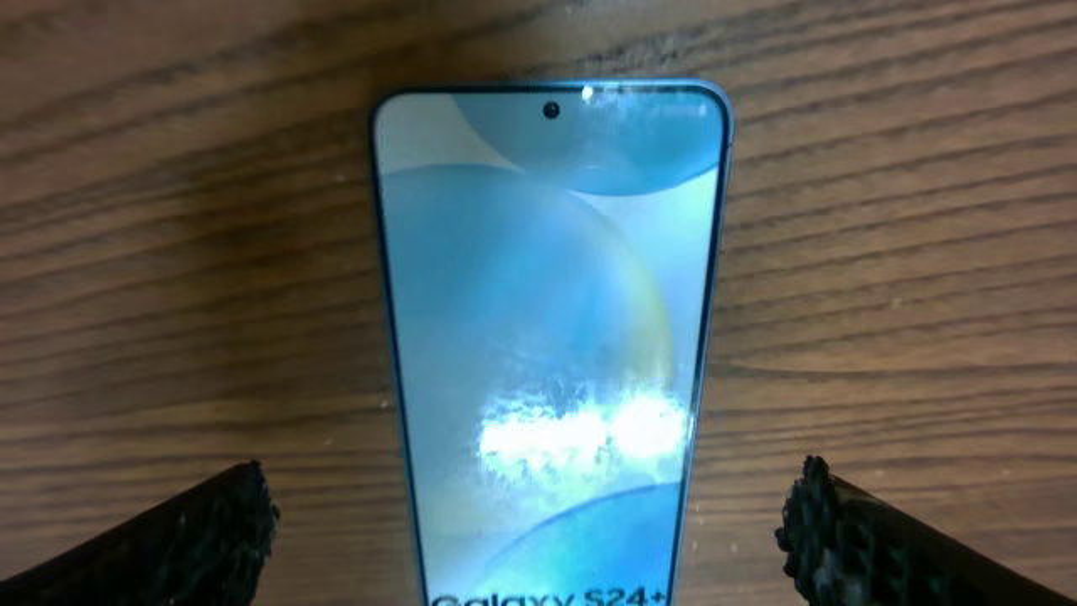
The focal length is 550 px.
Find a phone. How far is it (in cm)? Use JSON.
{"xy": [551, 179], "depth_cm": 11.4}
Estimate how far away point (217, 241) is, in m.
0.124
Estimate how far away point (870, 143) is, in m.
0.125
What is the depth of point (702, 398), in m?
0.149
